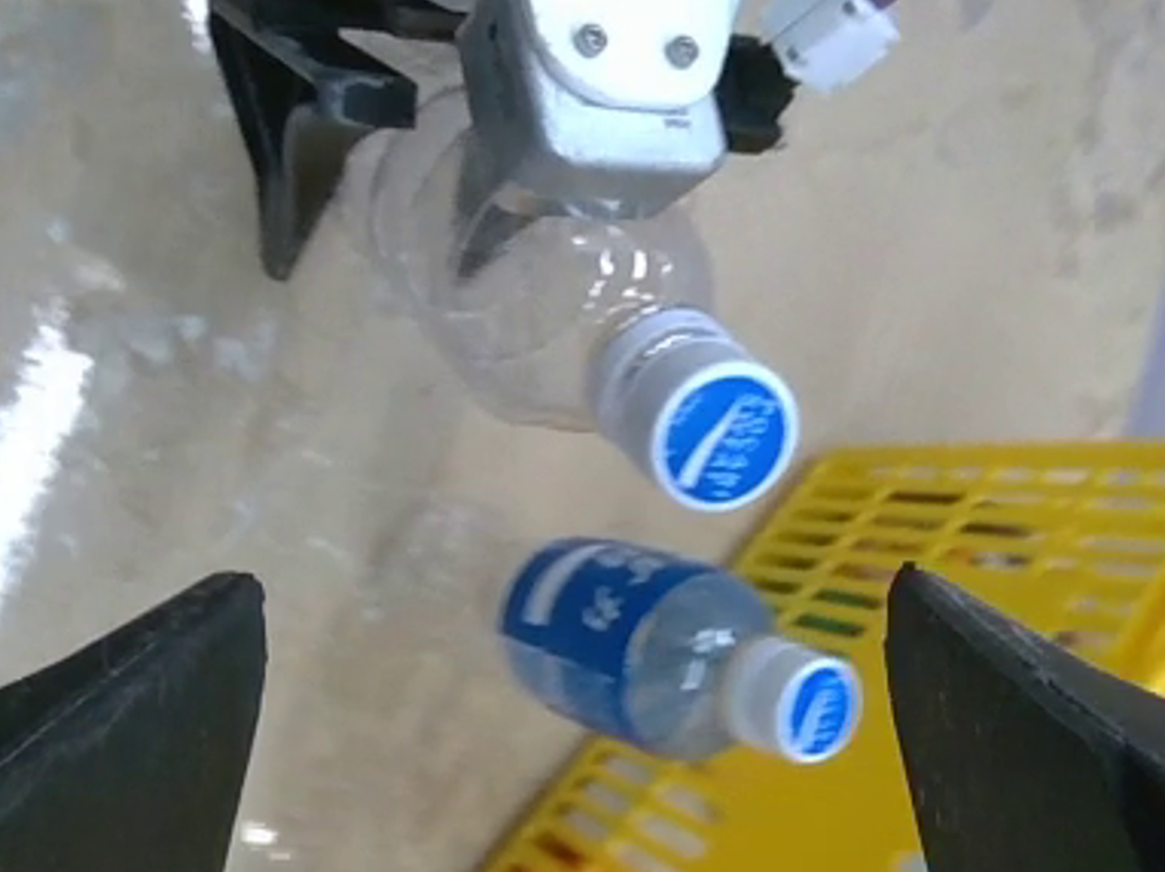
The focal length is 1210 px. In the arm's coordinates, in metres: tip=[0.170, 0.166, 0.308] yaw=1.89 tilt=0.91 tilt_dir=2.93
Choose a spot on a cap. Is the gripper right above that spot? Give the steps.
Cap: pixel (684, 397)
Spot straight below the gripper: (82, 410)
Error right in the picture ≈ 0.053 m
Error up in the picture ≈ 0.020 m
Picture right, in the arm's axes = (cos(yaw), sin(yaw)) = (cos(1.89), sin(1.89)) = (-0.314, 0.949)
Picture up, in the arm's axes = (-sin(yaw), cos(yaw)) = (-0.949, -0.314)
Move = error right × picture right + error up × picture up = 0.053 × (-0.314, 0.949) + 0.020 × (-0.949, -0.314) = (-0.036, 0.044) m
Goal = tip + move = (0.170, 0.166) + (-0.036, 0.044) = (0.134, 0.210) m
Length of the move = √((-0.036)² + 0.044²) = 0.057 m
Lined up (within 0.02 m)? 0.057 ≥ 0.02, so no
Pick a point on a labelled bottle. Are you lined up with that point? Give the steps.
Labelled bottle: pixel (651, 647)
Spot straight below the gripper: (82, 410)
Error right in the picture ≈ 0.123 m
Error up in the picture ≈ -0.063 m
Picture right, in the arm's axes = (cos(yaw), sin(yaw)) = (cos(1.89), sin(1.89)) = (-0.314, 0.949)
Picture up, in the arm's axes = (-sin(yaw), cos(yaw)) = (-0.949, -0.314)
Move = error right × picture right + error up × picture up = 0.123 × (-0.314, 0.949) + (-0.063) × (-0.949, -0.314) = (0.021, 0.137) m
Goal = tip + move = (0.170, 0.166) + (0.021, 0.137) = (0.191, 0.303) m
Length of the move = √(0.021² + 0.137²) = 0.139 m
Lined up (within 0.02 m)? 0.139 ≥ 0.02, so no
